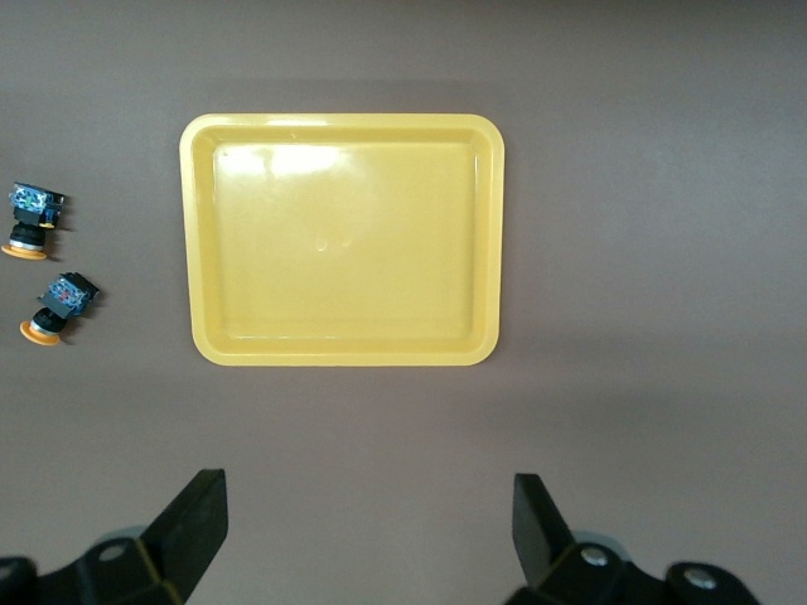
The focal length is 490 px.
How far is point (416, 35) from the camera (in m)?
0.506
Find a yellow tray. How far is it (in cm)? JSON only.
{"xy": [341, 238], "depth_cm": 53.8}
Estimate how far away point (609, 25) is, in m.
0.504
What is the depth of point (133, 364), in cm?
56.2
